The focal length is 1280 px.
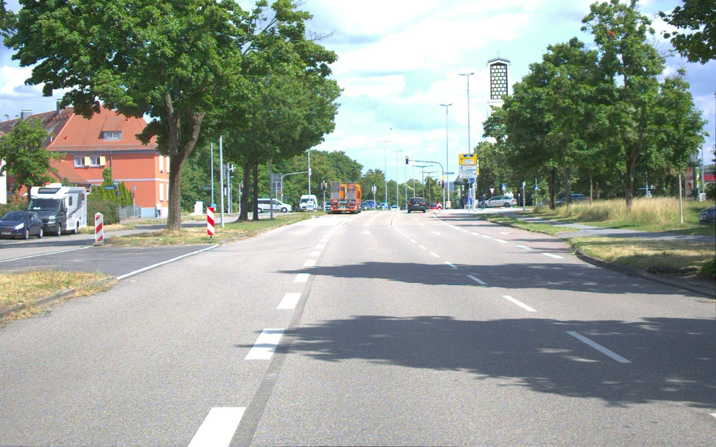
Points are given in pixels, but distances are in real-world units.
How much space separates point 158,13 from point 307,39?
793 centimetres

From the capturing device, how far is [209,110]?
2175 inches

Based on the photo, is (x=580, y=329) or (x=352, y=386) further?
(x=580, y=329)

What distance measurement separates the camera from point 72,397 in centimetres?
1036

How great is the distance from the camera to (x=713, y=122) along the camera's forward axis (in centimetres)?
6047

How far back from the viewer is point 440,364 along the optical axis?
41.0 feet

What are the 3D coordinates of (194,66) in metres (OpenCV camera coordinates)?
(-5.89, -5.56, 46.90)

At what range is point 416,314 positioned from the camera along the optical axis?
18086 millimetres

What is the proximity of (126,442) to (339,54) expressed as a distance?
4425cm

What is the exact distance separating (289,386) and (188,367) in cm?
153

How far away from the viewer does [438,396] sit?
10.5m

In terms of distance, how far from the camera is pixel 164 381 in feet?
37.4

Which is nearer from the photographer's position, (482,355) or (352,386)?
(352,386)

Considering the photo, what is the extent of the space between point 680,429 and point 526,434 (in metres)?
1.18

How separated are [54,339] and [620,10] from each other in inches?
2500

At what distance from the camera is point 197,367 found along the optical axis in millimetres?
12300

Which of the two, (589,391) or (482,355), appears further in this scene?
(482,355)

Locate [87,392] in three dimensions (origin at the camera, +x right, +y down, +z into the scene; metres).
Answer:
(-2.27, 1.46, 10.81)

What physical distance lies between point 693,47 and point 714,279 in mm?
4513

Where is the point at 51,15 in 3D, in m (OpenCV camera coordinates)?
(-11.99, -7.97, 50.37)

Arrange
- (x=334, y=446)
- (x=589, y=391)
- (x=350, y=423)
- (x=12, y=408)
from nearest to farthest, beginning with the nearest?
(x=334, y=446), (x=350, y=423), (x=12, y=408), (x=589, y=391)

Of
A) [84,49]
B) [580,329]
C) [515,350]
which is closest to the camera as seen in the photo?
[515,350]

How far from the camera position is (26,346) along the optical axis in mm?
14143
